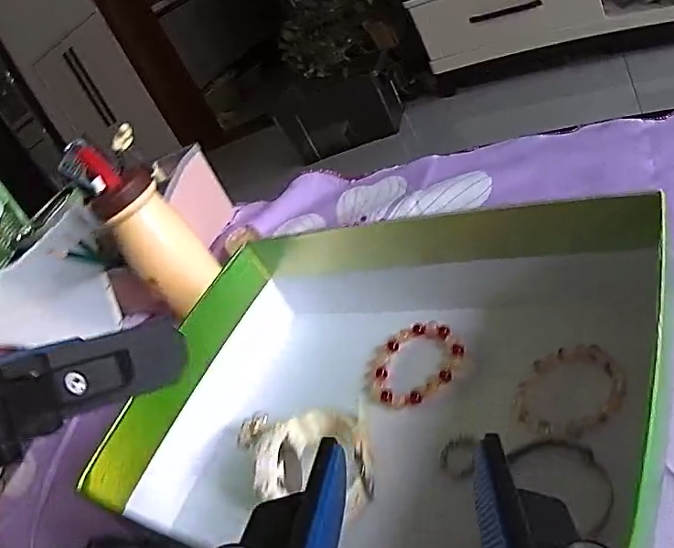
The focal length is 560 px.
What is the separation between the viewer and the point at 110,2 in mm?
2348

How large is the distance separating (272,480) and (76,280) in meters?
0.391

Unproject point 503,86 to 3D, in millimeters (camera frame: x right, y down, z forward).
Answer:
(532, -626, 1728)

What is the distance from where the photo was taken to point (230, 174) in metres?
2.311

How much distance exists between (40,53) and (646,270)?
10.495 feet

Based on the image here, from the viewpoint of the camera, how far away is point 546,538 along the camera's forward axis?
0.260 ft

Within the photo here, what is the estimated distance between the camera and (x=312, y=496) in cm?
9.8

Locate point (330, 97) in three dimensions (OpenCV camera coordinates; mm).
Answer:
(-31, -575, 1779)

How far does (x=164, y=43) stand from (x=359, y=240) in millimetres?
2755

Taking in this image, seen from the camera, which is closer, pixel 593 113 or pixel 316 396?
pixel 316 396

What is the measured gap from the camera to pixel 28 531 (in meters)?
0.386

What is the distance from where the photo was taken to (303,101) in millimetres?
1811

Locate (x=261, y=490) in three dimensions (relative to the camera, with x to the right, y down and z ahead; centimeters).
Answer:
(-3.9, 10.5, 26.0)

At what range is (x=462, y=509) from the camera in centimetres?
23.9

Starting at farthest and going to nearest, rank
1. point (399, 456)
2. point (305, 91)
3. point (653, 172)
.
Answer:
1. point (305, 91)
2. point (653, 172)
3. point (399, 456)

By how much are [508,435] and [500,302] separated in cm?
9.1

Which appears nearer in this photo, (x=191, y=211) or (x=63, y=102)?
(x=191, y=211)

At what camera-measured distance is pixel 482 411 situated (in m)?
0.276

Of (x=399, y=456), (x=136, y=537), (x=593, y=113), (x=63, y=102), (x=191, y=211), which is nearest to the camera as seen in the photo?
(x=399, y=456)

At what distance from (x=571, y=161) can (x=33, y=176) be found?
4.051 m

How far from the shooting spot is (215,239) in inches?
24.51

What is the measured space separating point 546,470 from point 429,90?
185.0 cm

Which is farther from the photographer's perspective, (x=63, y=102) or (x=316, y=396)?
(x=63, y=102)
